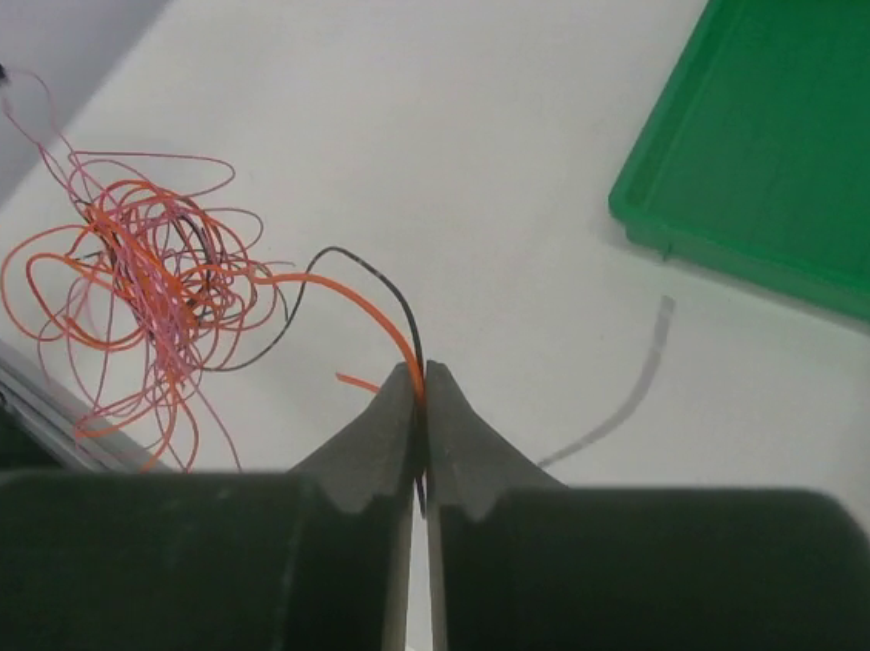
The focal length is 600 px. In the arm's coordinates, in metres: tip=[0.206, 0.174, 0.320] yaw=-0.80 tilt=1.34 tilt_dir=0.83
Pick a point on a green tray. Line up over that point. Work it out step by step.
Green tray: pixel (767, 174)
Where the gripper would land: (531, 518)
Offset right in the image ≈ 0.208 m
Offset up in the image ≈ 0.253 m
Image right, in the arm's axes = (cos(yaw), sin(yaw)) = (cos(-0.80), sin(-0.80)) = (0.697, -0.717)
Image up, in the arm's axes = (-sin(yaw), cos(yaw)) = (0.717, 0.697)
Move = offset right * image right + offset up * image up = 0.208 * (0.697, -0.717) + 0.253 * (0.717, 0.697) = (0.326, 0.027) m
Goal = tip + move = (0.206, 0.174) + (0.326, 0.027) = (0.532, 0.201) m
Distance to move = sqrt(0.326^2 + 0.027^2) = 0.327 m
Lined up to begin with (within 0.02 m)? 0.327 >= 0.02, so no
